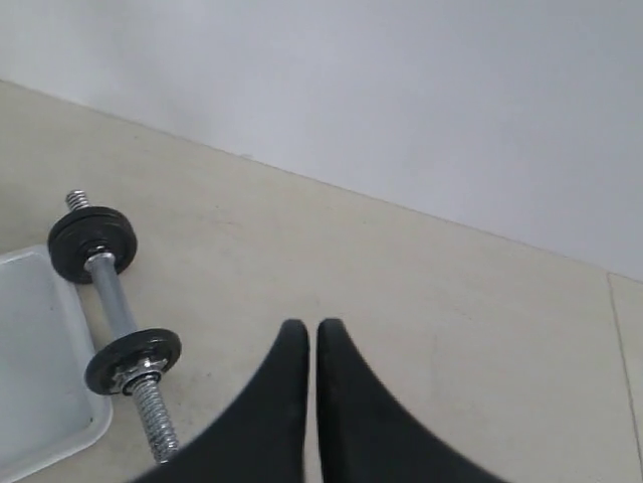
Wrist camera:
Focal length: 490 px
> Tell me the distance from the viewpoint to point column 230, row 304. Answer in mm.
The camera sees point column 230, row 304 at a depth of 618 mm.
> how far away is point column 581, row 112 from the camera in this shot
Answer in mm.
The depth of point column 581, row 112 is 597 mm.
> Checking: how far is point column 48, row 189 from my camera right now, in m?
In camera coordinates, point column 48, row 189 has a depth of 0.693 m.
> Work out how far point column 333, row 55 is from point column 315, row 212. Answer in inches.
The straight-line distance between point column 333, row 55 and point column 315, row 212 is 9.1 in.
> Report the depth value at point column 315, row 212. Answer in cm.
Point column 315, row 212 is at a depth of 74.9 cm.
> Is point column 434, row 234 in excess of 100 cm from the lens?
no
